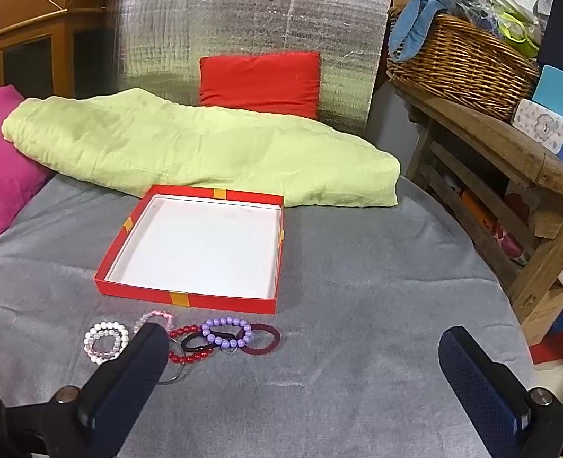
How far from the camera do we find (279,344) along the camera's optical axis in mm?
393

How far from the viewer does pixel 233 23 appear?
962mm

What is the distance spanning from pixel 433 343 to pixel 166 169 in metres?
0.563

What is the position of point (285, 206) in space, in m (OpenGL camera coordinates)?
(0.008, 0.045, -0.655)

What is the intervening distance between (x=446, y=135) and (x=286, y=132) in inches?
28.01

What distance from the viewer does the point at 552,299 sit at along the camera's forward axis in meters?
0.719

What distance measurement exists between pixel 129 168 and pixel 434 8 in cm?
77.9

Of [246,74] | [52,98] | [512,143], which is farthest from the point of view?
[246,74]

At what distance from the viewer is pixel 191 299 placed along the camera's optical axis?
424 mm

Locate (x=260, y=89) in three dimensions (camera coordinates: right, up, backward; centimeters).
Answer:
(-7.4, 46.0, -101.2)

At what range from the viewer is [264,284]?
0.471m

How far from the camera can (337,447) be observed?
29.0 centimetres

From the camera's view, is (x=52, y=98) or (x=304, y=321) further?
(x=52, y=98)

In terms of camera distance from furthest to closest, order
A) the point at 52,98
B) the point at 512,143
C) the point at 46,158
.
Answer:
the point at 52,98
the point at 46,158
the point at 512,143

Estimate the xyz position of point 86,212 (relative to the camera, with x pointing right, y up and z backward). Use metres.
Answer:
(-0.394, 0.033, -0.573)

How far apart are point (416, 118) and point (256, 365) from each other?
109.4cm

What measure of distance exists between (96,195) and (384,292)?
61.3cm

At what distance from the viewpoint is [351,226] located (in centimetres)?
62.8

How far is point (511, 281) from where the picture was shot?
662 mm

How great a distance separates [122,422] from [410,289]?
497 mm

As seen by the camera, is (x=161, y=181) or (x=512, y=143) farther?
(x=161, y=181)

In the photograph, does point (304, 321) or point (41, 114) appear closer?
point (304, 321)

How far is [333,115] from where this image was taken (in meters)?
1.137
